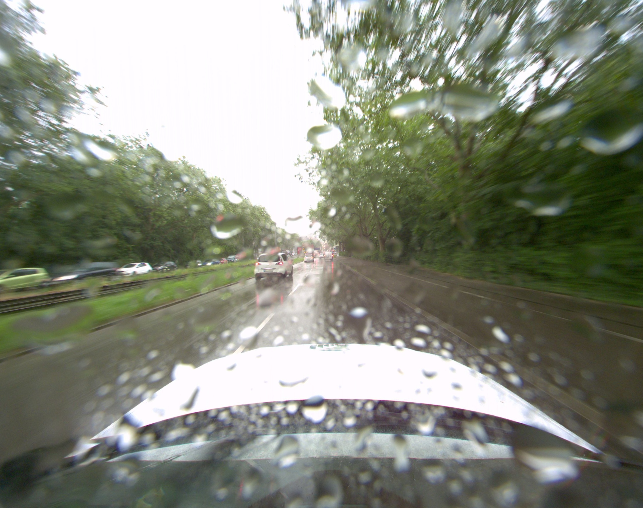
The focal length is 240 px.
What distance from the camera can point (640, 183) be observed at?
555 cm

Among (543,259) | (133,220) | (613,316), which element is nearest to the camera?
(613,316)

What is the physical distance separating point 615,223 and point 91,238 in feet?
130

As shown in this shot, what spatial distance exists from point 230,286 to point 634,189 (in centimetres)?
1378

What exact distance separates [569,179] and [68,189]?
2897 centimetres

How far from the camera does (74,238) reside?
2399 cm

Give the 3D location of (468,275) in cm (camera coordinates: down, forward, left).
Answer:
(99, 1060, -629)

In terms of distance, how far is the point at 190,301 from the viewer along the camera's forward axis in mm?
8622

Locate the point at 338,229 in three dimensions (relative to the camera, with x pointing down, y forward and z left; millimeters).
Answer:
(-5307, 56571, -3064)

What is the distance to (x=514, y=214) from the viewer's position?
7871 millimetres

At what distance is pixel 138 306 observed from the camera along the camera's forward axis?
21.3 ft

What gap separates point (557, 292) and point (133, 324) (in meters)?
11.3

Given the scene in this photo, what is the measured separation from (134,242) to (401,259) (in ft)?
129

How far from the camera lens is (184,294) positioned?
8606 millimetres

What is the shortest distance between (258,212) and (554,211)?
77470 millimetres

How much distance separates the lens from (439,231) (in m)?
16.3

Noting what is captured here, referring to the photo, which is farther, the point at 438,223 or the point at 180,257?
the point at 180,257

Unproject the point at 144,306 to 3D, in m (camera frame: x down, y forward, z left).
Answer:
(1.49, 6.71, 5.05)

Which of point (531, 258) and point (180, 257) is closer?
point (531, 258)

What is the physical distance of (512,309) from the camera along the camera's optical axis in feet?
17.6

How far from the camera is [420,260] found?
2118cm

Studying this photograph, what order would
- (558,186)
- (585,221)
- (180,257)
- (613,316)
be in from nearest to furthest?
(613,316)
(585,221)
(558,186)
(180,257)

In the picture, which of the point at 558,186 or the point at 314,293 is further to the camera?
the point at 314,293
